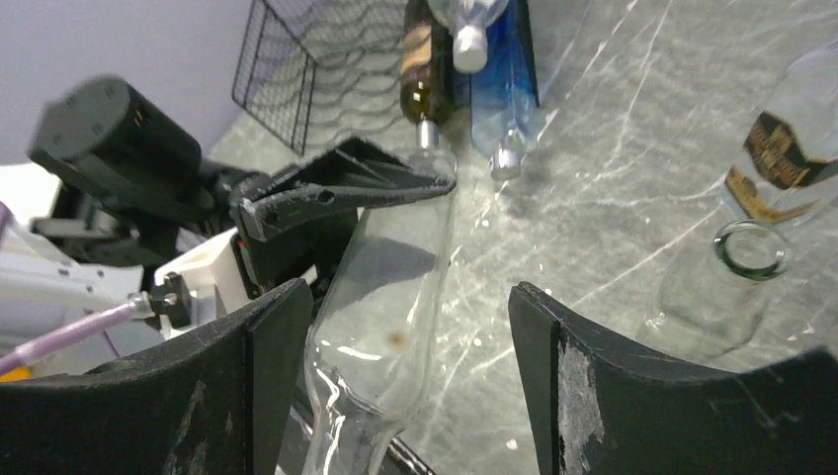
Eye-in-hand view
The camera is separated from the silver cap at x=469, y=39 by 0.415 m.
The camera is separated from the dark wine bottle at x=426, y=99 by 0.538 m.
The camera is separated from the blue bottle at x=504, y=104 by 0.487 m.
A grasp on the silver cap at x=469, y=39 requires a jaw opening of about 0.032 m.
